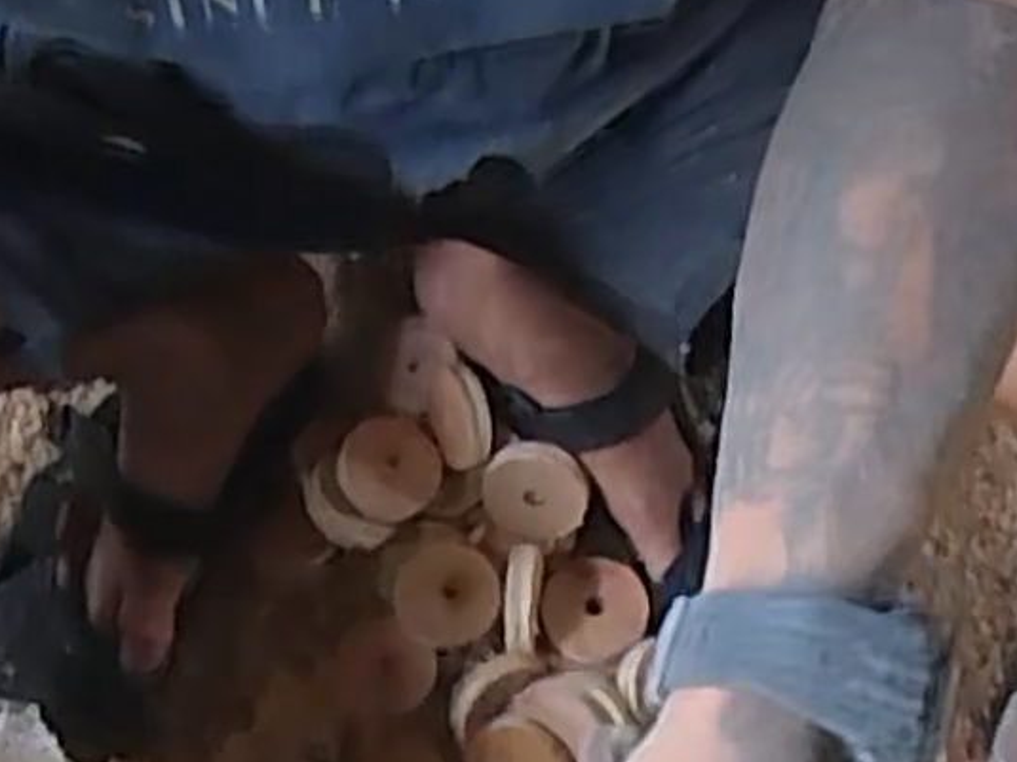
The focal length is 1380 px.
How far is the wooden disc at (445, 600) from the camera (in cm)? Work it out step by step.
Edges: (445, 537), (445, 650)
Physical size: about 5.5 cm
Apparent size = 650 - 537 = 113 px
Depth = focal length * physical size / apparent size = 1380 * 5.5 / 113 = 67.2 cm
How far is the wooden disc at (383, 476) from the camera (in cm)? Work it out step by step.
Edges: (390, 414), (390, 525)
Physical size: about 5.5 cm
Apparent size = 525 - 414 = 111 px
Depth = focal length * physical size / apparent size = 1380 * 5.5 / 111 = 68.4 cm
